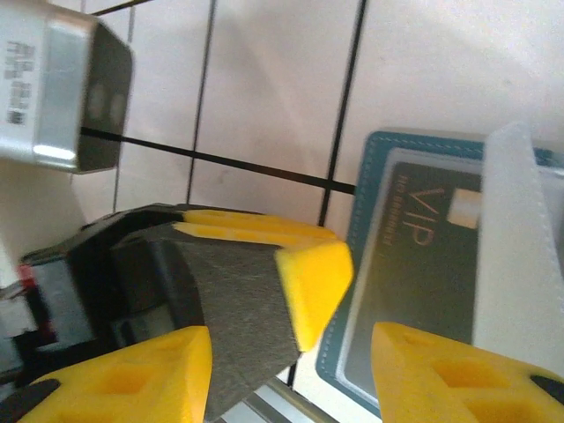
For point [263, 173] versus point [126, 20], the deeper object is point [126, 20].
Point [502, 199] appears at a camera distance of 10.1cm.
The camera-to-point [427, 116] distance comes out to 12.2cm.
